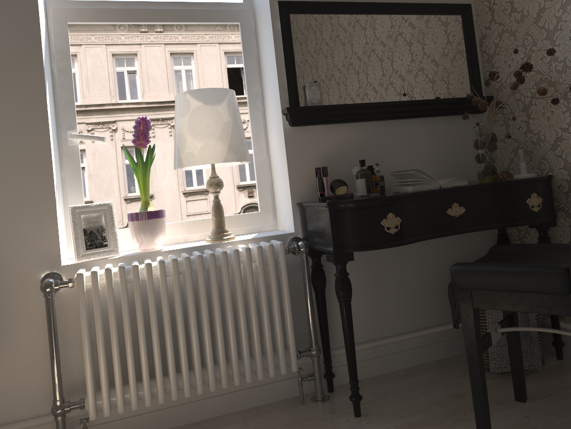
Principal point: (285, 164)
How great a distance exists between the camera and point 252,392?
2056mm

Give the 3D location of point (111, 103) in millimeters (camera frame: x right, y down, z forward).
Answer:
(-788, -276, 2224)

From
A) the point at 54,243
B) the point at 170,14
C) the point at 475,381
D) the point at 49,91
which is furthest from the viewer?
the point at 170,14

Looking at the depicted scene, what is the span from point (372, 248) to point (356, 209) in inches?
6.1

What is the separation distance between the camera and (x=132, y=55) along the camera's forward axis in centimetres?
227

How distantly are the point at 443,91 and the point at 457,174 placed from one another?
42 cm

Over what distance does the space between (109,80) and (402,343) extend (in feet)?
5.95

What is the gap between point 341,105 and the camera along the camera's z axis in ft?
7.30

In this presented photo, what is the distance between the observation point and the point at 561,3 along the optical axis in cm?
209

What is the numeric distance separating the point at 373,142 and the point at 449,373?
108cm

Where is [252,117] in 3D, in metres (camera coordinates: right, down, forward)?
(-0.16, -0.23, 2.41)

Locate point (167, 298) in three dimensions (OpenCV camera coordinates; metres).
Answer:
(-0.44, 0.50, 1.84)

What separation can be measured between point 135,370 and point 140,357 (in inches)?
2.0

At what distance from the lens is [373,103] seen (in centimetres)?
228

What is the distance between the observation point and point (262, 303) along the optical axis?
76.7 inches

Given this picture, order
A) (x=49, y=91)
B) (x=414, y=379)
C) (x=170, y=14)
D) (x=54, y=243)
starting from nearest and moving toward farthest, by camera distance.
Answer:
(x=54, y=243) < (x=49, y=91) < (x=414, y=379) < (x=170, y=14)

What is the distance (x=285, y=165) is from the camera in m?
2.22

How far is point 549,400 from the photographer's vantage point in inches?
72.5

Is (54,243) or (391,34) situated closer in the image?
(54,243)

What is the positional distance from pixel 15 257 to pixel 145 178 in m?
0.56

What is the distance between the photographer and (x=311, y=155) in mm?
2232

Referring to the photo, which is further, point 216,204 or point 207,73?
point 207,73

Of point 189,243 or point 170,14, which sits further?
point 170,14
